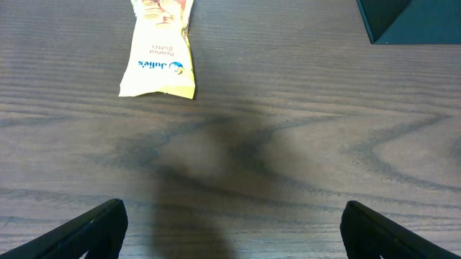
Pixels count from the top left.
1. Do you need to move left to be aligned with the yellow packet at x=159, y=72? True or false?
true
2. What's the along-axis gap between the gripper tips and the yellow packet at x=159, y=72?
about 5.4 inches
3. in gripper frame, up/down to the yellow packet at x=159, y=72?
1.1 inches up
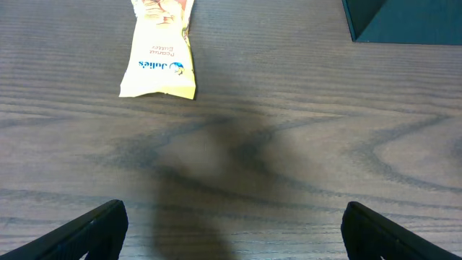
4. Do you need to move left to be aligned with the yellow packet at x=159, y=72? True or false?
true
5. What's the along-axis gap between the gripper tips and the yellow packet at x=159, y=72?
about 5.4 inches
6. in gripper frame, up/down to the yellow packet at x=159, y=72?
1.1 inches up
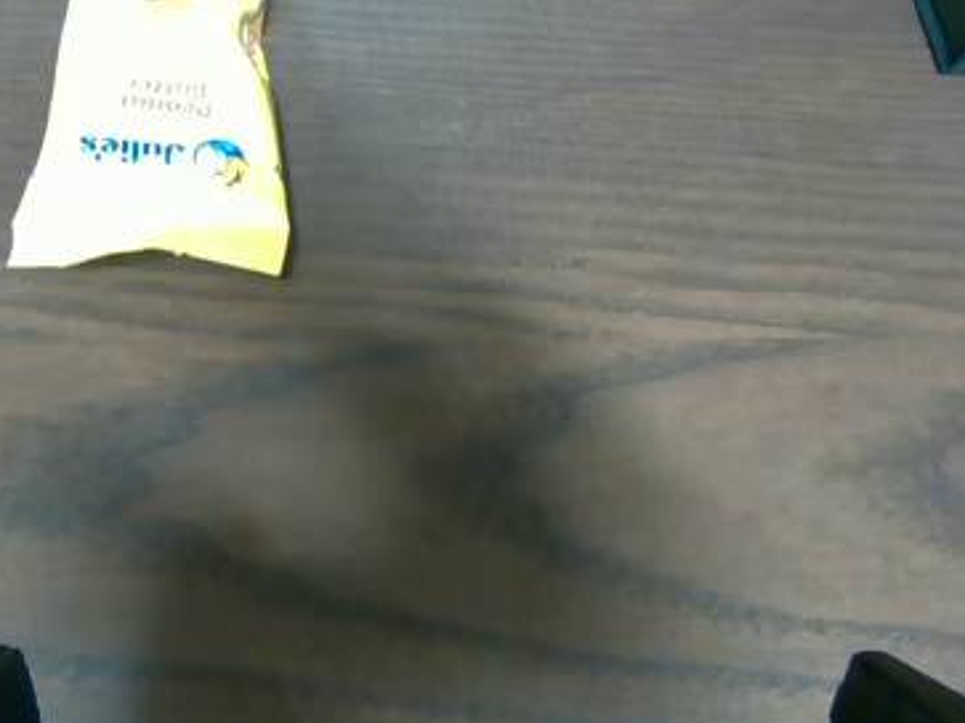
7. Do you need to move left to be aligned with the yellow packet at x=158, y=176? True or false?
true
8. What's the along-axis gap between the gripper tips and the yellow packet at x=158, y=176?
about 5.4 inches
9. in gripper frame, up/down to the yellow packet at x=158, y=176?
1.1 inches up
